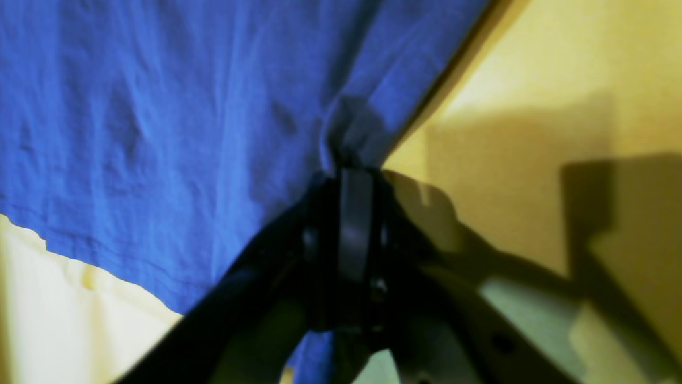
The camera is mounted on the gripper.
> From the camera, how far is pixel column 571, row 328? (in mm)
94 mm.
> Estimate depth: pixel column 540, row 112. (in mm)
90 mm.
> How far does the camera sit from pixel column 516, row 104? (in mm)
93 mm.
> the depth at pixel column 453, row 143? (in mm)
102 mm.
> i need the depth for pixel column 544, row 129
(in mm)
90 mm.
